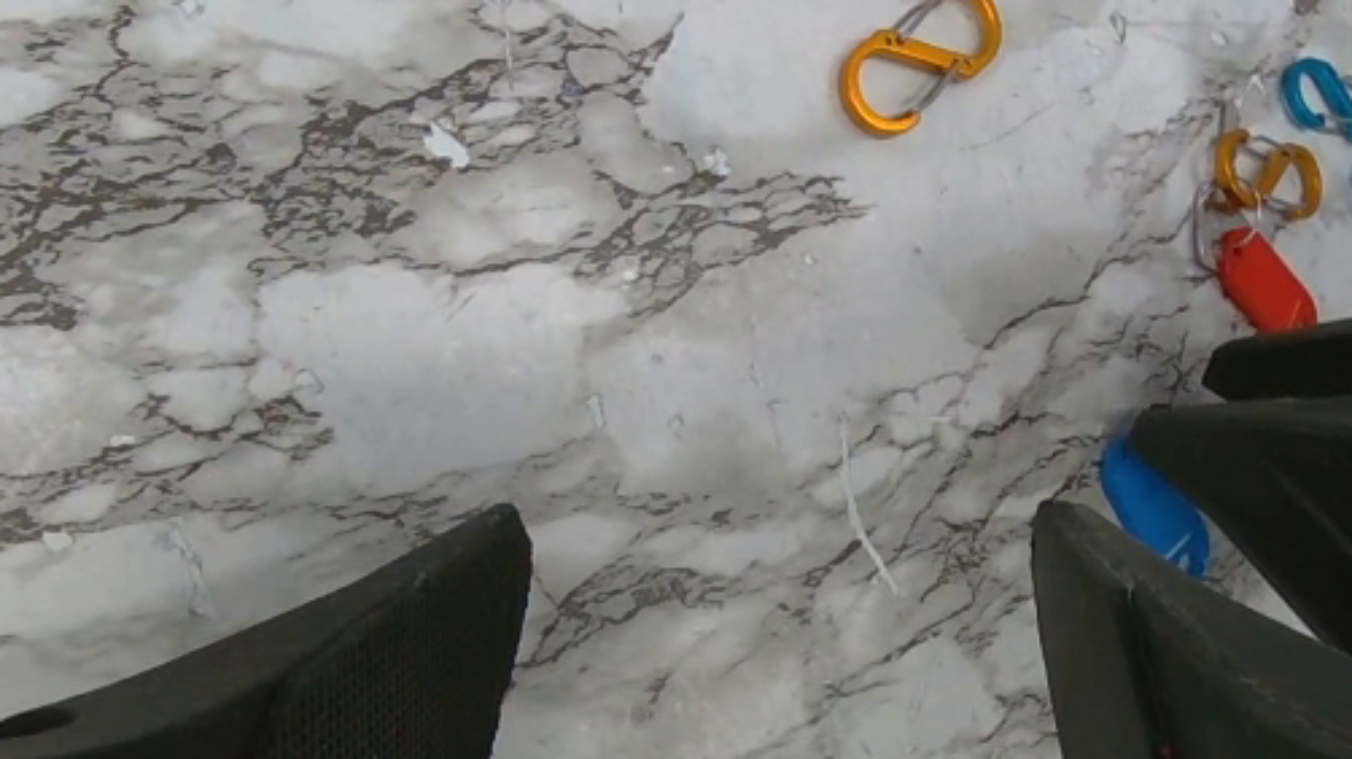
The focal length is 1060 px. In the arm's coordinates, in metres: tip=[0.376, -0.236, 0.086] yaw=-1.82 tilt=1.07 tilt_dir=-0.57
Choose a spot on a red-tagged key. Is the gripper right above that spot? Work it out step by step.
Red-tagged key: at (1261, 286)
Going straight down, the gripper lands at: (615, 523)
Gap right in the image ≈ 0.191 m
Gap up in the image ≈ 0.067 m
Image right, in the arm's axes = (cos(yaw), sin(yaw)) = (cos(-1.82), sin(-1.82)) = (-0.247, -0.969)
Image up, in the arm's axes = (-sin(yaw), cos(yaw)) = (0.969, -0.247)
Move = gap right × image right + gap up × image up = 0.191 × (-0.247, -0.969) + 0.067 × (0.969, -0.247) = (0.018, -0.202) m
New position = tip + move = (0.376, -0.236) + (0.018, -0.202) = (0.394, -0.438) m
Length of the move = √(0.018² + (-0.202)²) = 0.203 m
Lined up (within 0.02 m)? 0.203 ≥ 0.02, so no
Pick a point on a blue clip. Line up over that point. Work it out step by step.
Blue clip: at (1154, 510)
Going straight down, the gripper lands at: (615, 523)
Gap right in the image ≈ 0.145 m
Gap up in the image ≈ 0.002 m
Image right, in the arm's axes = (cos(yaw), sin(yaw)) = (cos(-1.82), sin(-1.82)) = (-0.247, -0.969)
Image up, in the arm's axes = (-sin(yaw), cos(yaw)) = (0.969, -0.247)
Move = gap right × image right + gap up × image up = 0.145 × (-0.247, -0.969) + 0.002 × (0.969, -0.247) = (-0.034, -0.141) m
New position = tip + move = (0.376, -0.236) + (-0.034, -0.141) = (0.342, -0.377) m
Length of the move = √((-0.034)² + (-0.141)²) = 0.145 m
Already lined up (within 0.02 m)? 0.145 ≥ 0.02, so no
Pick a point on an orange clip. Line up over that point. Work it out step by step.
Orange clip: at (890, 44)
Going straight down, the gripper lands at: (615, 523)
Gap right in the image ≈ 0.062 m
Gap up in the image ≈ 0.110 m
Image right, in the arm's axes = (cos(yaw), sin(yaw)) = (cos(-1.82), sin(-1.82)) = (-0.247, -0.969)
Image up, in the arm's axes = (-sin(yaw), cos(yaw)) = (0.969, -0.247)
Move = gap right × image right + gap up × image up = 0.062 × (-0.247, -0.969) + 0.110 × (0.969, -0.247) = (0.091, -0.087) m
New position = tip + move = (0.376, -0.236) + (0.091, -0.087) = (0.467, -0.323) m
Length of the move = √(0.091² + (-0.087)²) = 0.126 m
Already lined up (within 0.02 m)? 0.126 ≥ 0.02, so no
